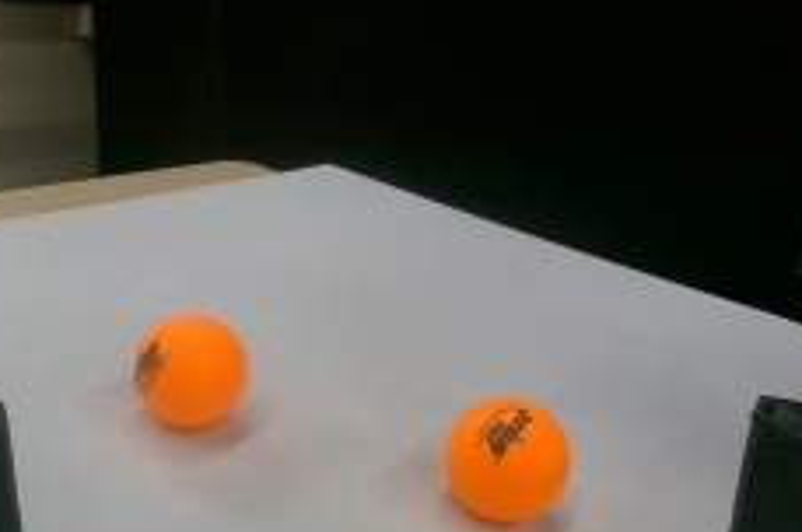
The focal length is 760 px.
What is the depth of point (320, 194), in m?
0.549
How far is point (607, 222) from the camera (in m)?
0.870
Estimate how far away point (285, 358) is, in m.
0.328
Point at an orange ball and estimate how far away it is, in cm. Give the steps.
Position in the image: (506, 453)
Endpoints: (462, 416), (548, 503)
Apparent size = sqrt((548 - 462)^2 + (503 - 416)^2) = 122 px
True size: about 3.7 cm
Distance from the camera = focal length * true size / apparent size = 760 * 3.7 / 122 = 23.0 cm
